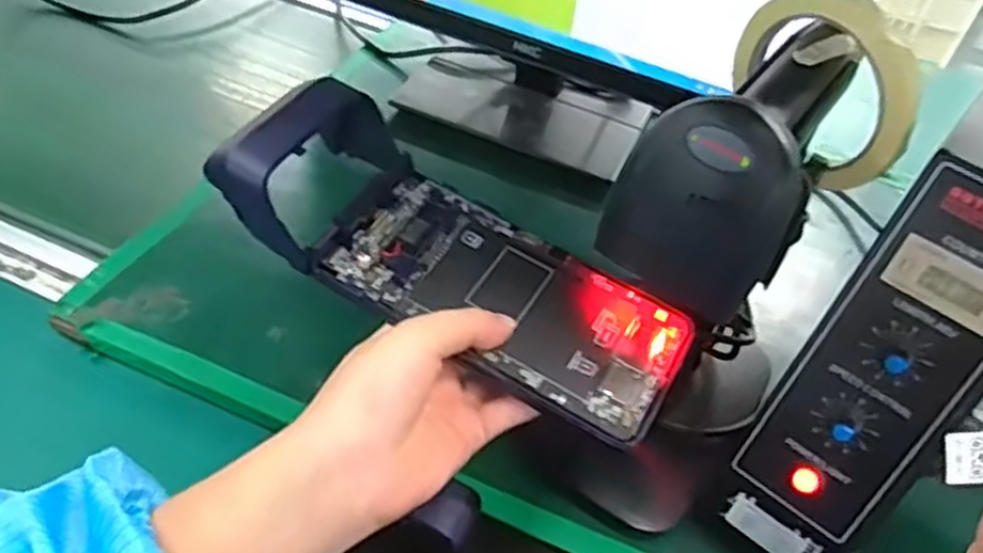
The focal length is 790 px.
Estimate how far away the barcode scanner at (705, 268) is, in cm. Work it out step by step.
Opposite edges: (808, 25), (654, 534)
Real span ≈ 27.1 cm
Span in pixels = √((808 - 654)² + (534 - 25)²) = 532 px
Depth = focal length × real span / span in pixels = 790 × 27.1 / 532 = 40.2 cm
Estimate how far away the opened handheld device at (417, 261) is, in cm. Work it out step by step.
Opposite edges: (241, 127), (656, 416)
Real span ≈ 23.2 cm
Span in pixels = √((656 - 241)² + (416 - 127)²) = 506 px
Depth = focal length × real span / span in pixels = 790 × 23.2 / 506 = 36.2 cm
